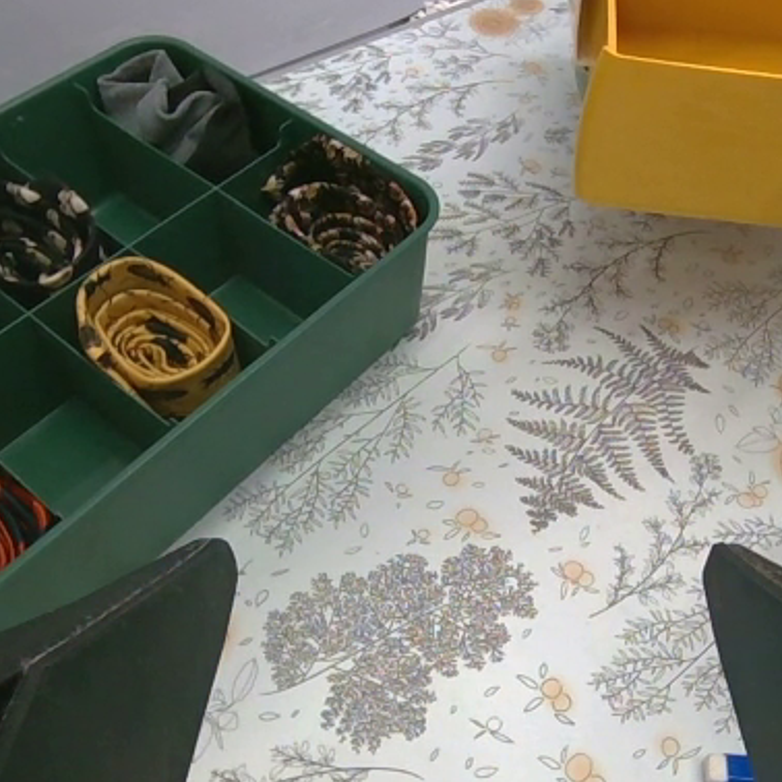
1. If the camera rolled a full turn around its lens axis, which side of the image would the marker at (725, 770) be on, right or left?
[A] right
[B] left
[A] right
2. Would pulling the marker at (725, 770) to the left bring it closer to the centre of the photo?
[A] yes
[B] no
[A] yes
